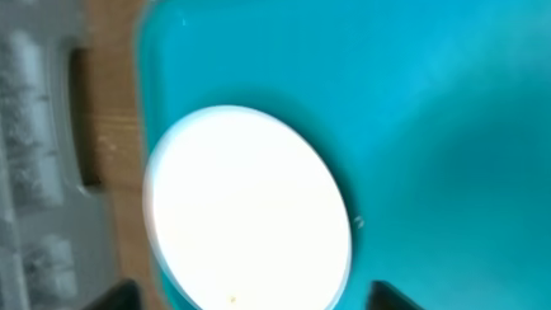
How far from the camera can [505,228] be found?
0.265m

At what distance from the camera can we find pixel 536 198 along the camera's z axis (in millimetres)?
254

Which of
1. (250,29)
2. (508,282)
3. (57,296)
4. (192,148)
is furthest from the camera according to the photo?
(57,296)

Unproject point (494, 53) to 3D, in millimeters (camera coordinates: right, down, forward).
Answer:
(130, -60, 251)

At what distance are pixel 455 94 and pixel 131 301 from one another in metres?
0.240

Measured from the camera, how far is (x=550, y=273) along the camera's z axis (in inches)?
10.17

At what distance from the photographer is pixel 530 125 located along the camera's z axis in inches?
9.83

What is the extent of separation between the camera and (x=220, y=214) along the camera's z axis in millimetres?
350

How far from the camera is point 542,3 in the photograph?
237mm

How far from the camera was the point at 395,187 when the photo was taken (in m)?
0.291

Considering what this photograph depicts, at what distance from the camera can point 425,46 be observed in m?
0.267

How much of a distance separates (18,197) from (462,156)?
1.178 feet

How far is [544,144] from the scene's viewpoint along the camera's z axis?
248 mm

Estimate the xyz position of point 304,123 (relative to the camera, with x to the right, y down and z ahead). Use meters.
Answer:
(0.021, -0.024, 0.312)

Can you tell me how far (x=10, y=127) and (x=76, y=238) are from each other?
0.413 feet

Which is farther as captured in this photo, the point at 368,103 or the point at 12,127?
the point at 12,127

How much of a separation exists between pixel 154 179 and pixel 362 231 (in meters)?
0.183

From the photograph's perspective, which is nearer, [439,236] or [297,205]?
[439,236]

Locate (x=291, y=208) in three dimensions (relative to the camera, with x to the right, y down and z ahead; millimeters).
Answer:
(12, 41, 318)

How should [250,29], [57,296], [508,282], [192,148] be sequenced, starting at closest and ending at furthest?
[508,282]
[250,29]
[192,148]
[57,296]

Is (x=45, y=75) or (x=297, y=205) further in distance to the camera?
(x=45, y=75)

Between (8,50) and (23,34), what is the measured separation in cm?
2.1

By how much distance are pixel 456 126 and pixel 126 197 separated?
311 millimetres
